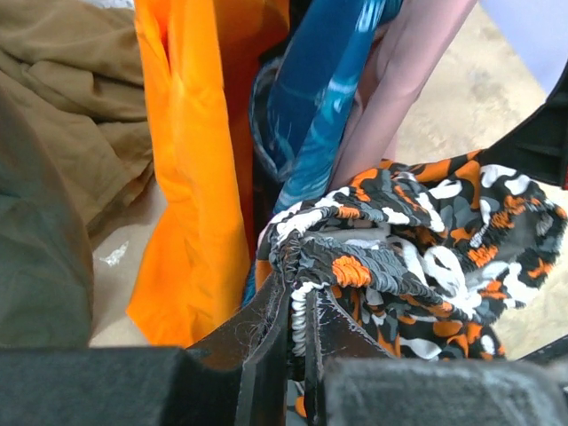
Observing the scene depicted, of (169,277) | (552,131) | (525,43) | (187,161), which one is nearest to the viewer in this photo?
(187,161)

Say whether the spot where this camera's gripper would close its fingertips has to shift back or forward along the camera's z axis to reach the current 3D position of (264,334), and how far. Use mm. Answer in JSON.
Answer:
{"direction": "back", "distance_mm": 62}

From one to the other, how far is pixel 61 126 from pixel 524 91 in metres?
0.74

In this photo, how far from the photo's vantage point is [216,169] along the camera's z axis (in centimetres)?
18.2

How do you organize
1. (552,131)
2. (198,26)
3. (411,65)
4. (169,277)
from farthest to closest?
(169,277), (552,131), (411,65), (198,26)

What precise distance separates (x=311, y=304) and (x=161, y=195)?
36.9 centimetres

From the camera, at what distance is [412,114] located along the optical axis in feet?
1.94

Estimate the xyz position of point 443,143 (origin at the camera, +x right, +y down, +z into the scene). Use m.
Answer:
(0.249, -0.109, 0.575)

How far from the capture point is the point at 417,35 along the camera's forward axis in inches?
8.14

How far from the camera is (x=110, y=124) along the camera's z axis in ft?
1.40

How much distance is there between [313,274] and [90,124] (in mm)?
360

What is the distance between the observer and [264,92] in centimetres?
23.8

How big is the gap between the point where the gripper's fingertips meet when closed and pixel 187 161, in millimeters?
83

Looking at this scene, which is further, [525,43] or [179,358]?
[525,43]

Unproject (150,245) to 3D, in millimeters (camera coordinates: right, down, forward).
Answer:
(-137, 34, 410)

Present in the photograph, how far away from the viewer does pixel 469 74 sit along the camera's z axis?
671 mm

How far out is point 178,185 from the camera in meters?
0.23

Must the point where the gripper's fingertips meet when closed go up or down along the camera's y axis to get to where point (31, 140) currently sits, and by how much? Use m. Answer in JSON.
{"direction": "up", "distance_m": 0.060}

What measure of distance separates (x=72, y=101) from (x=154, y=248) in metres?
0.17

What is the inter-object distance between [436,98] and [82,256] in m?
0.57

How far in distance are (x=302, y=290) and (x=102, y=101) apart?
39.0 cm

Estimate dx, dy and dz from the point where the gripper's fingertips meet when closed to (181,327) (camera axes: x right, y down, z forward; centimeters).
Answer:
(-10.5, 8.4, 22.9)

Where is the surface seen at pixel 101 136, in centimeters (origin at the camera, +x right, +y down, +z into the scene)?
(-18.1, -7.7, 40.0)

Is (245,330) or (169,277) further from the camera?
(169,277)

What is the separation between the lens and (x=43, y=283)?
32.5 centimetres

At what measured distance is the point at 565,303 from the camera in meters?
0.48

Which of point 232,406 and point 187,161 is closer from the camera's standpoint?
point 232,406
